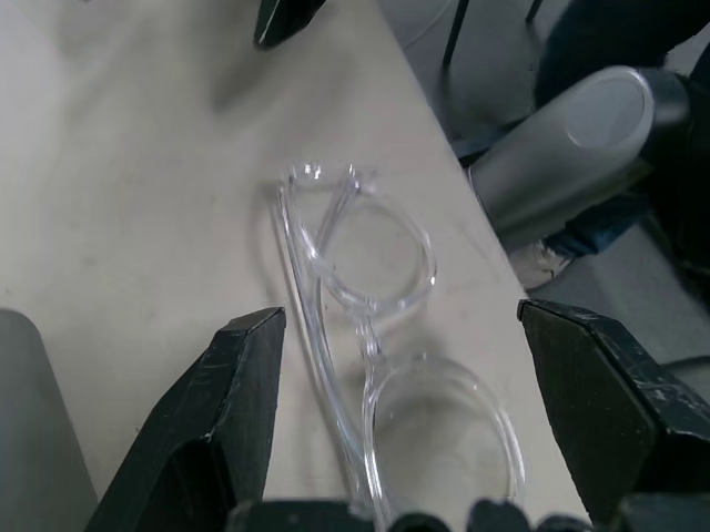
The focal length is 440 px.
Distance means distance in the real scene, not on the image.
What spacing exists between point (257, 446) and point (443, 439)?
6.0 centimetres

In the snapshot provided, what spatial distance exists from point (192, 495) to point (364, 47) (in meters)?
0.163

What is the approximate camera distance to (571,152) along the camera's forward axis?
0.319 meters

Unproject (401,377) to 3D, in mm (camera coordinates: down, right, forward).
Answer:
(31, 13, 123)

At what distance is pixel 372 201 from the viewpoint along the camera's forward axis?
0.146 metres

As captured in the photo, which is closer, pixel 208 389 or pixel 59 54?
pixel 208 389

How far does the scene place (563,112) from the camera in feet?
1.043

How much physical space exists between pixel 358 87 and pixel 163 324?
108mm

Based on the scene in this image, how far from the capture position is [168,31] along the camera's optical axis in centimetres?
16.5

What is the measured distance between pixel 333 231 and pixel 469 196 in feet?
0.161

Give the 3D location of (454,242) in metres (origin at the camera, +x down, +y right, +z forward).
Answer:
(-0.008, 0.032, 0.143)

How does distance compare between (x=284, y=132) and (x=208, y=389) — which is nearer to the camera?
(x=208, y=389)

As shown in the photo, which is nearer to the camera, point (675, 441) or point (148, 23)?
point (675, 441)

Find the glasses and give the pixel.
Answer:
(373,321)

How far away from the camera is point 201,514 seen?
62mm

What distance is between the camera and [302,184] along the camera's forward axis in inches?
5.70

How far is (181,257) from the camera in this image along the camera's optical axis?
0.437 feet

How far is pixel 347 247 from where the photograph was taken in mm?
138
